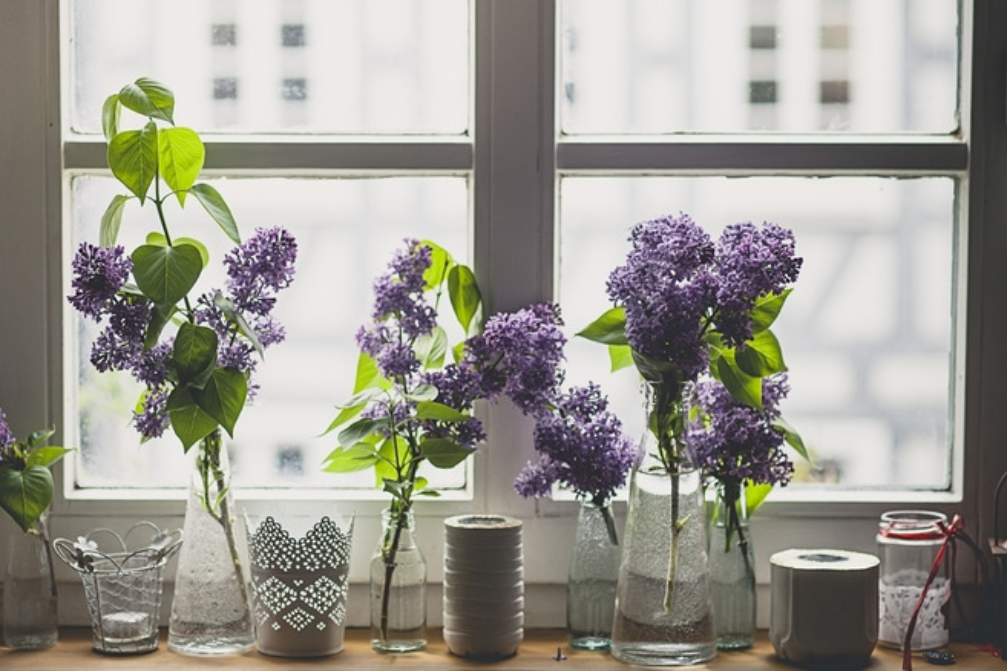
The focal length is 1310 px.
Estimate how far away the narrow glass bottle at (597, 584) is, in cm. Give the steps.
Edge pixels: (600, 506), (585, 650)
Real size ≈ 19.4 cm
Apparent size = √((600 − 585)² + (650 − 506)²) = 145 px
Depth = focal length × real size / apparent size = 1310 × 19.4 / 145 = 175.3 cm
